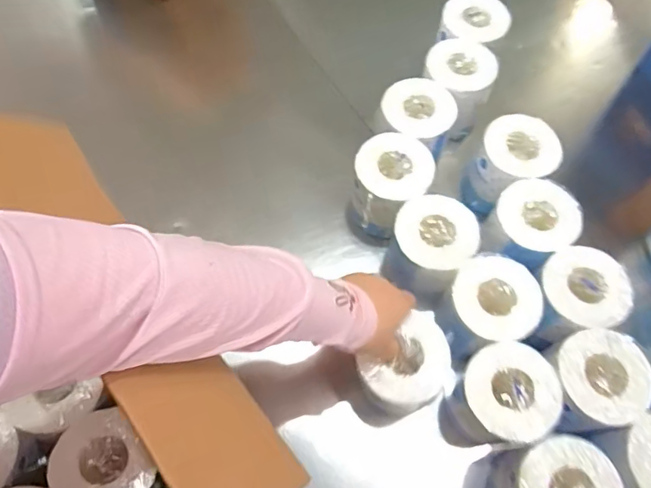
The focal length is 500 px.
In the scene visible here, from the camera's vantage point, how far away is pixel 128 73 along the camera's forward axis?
1.119 m

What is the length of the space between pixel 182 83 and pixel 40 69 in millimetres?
299

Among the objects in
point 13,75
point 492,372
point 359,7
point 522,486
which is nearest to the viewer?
point 522,486

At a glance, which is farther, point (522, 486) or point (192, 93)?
point (192, 93)

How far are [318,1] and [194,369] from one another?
1.662 metres

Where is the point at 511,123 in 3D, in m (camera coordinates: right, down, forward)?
(0.247, -0.160, 0.667)

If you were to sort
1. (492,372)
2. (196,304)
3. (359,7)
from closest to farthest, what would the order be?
(196,304) < (492,372) < (359,7)

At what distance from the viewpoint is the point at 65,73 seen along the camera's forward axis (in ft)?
3.614

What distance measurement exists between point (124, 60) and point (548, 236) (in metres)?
0.949

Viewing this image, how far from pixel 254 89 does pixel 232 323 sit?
0.873 meters

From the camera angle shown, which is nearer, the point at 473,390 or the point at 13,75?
the point at 473,390

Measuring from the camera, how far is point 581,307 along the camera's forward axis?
56.5 cm

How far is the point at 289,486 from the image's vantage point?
1.156 ft

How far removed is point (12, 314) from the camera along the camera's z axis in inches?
9.10

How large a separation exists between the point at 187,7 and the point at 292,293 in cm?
85.0

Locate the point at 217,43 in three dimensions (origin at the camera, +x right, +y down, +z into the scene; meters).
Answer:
(-0.229, -0.426, 1.070)

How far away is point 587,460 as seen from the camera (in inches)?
19.44

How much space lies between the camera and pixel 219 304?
1.108 feet

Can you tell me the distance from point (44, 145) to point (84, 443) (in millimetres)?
291

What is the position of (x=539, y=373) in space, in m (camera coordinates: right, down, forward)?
(0.225, 0.136, 0.529)

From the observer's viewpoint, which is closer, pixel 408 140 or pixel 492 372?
pixel 492 372

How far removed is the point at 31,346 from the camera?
0.786ft

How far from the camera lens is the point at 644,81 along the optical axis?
0.921 meters
